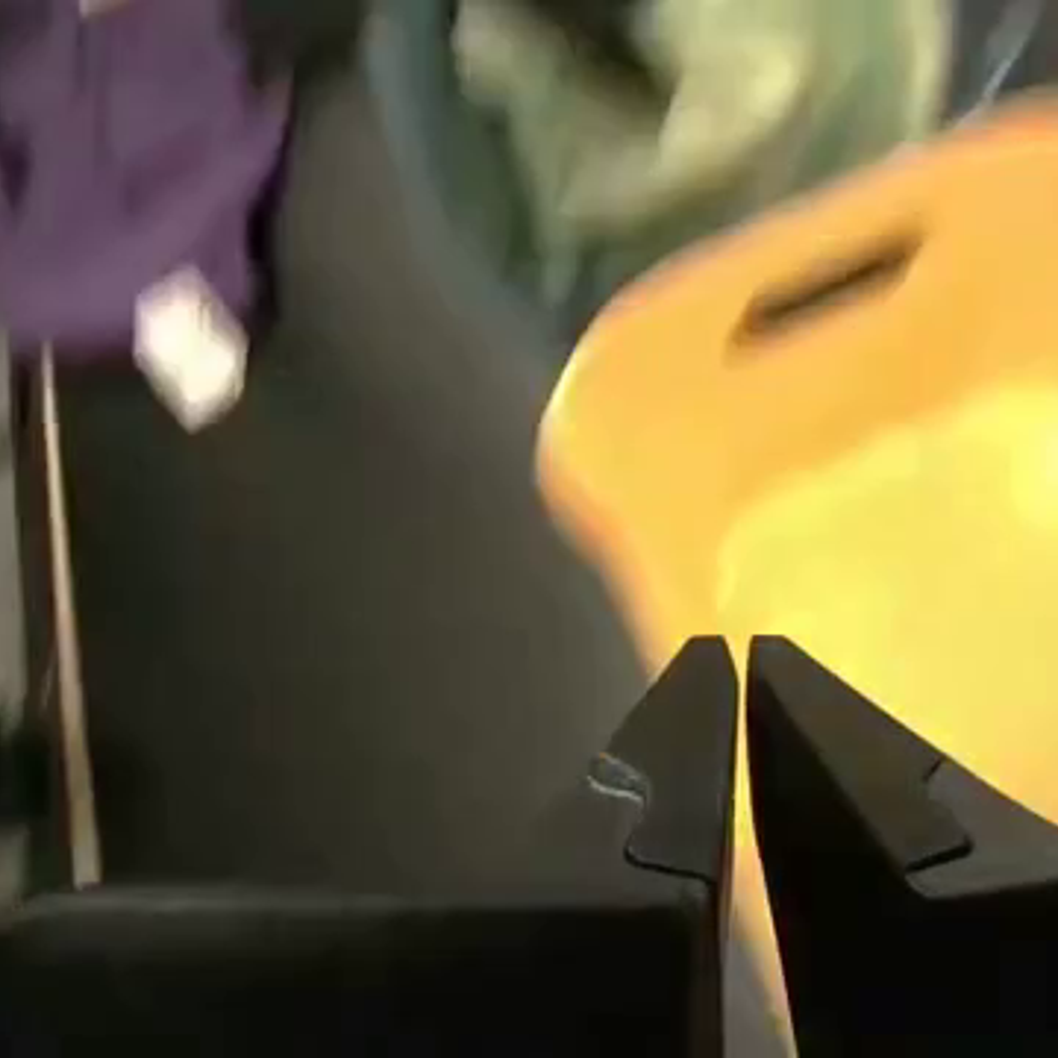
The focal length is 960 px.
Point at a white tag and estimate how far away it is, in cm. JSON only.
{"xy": [189, 336], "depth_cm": 45.5}
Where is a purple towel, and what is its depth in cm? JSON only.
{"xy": [104, 142], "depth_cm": 50.0}
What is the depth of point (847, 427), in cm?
33.9
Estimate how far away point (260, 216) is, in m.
0.484
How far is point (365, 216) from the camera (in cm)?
46.2
